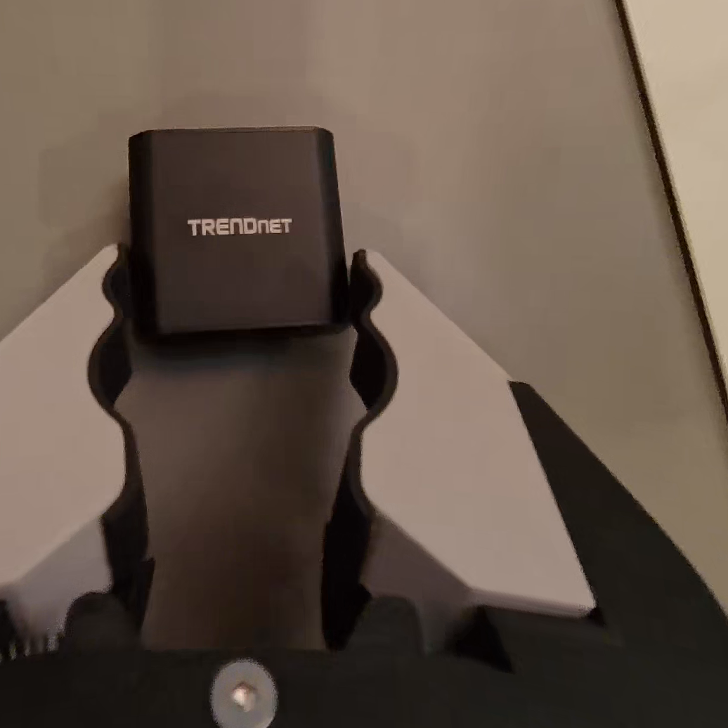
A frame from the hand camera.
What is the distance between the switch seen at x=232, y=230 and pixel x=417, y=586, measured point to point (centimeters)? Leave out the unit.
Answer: 8.9
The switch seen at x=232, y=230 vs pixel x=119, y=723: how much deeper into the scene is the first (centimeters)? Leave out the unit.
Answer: 8.2
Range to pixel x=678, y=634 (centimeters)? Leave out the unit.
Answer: 7.0
